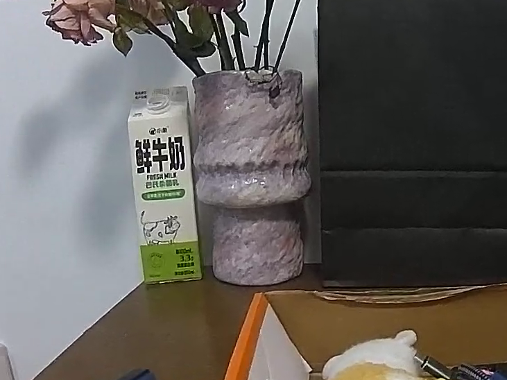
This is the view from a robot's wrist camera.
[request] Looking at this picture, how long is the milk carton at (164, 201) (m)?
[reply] around 0.231 m
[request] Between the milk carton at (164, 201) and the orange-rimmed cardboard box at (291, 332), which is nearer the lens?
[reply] the orange-rimmed cardboard box
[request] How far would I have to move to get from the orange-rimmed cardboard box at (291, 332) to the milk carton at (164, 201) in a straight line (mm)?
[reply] around 305 mm
